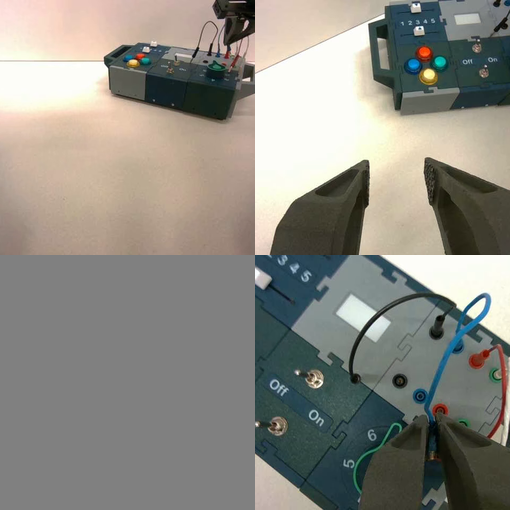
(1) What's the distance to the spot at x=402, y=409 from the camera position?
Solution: 20.5 cm
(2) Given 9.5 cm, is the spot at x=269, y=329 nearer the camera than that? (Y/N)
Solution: N
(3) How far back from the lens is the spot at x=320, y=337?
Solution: 22.4 cm
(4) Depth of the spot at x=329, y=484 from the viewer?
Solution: 21.0 cm
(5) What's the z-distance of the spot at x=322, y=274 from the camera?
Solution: 23.0 cm
